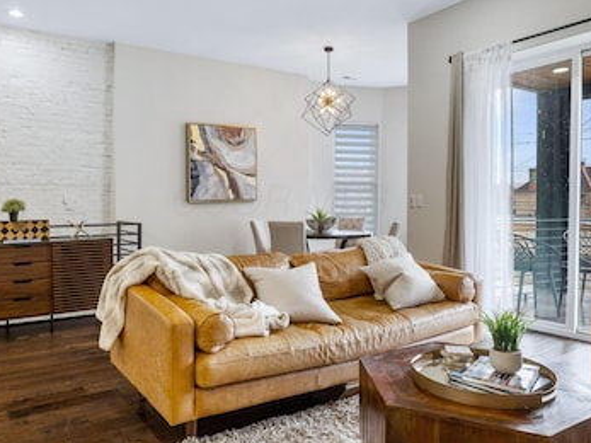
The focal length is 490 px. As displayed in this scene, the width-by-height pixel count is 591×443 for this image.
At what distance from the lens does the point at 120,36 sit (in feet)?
16.8

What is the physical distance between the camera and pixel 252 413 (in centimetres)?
278

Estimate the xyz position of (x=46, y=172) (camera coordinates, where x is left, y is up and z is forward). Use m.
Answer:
(2.61, 0.52, 5.02)

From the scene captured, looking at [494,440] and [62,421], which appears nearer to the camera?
[494,440]

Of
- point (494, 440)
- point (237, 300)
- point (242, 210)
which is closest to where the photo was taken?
point (494, 440)

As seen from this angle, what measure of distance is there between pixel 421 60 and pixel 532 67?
1007mm

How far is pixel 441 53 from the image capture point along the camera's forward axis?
4.62 m

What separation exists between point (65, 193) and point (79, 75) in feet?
4.24

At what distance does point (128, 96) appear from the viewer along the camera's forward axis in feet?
17.7

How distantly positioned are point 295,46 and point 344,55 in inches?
28.6

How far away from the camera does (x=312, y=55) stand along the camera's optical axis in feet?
19.6

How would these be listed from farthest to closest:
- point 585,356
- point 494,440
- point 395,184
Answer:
point 395,184 → point 585,356 → point 494,440

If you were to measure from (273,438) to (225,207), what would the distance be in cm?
404

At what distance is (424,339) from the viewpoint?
3284 mm

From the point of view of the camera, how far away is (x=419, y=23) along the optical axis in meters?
4.84

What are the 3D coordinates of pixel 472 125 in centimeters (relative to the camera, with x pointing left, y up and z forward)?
(-154, 85, 430)

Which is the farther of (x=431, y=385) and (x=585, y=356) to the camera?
(x=585, y=356)

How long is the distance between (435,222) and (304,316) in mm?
2260

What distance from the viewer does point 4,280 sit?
415cm

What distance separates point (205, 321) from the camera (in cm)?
238

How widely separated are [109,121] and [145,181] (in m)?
0.77

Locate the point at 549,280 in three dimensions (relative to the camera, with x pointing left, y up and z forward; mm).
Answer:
(-2201, -500, 4366)

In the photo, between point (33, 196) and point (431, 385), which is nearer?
point (431, 385)
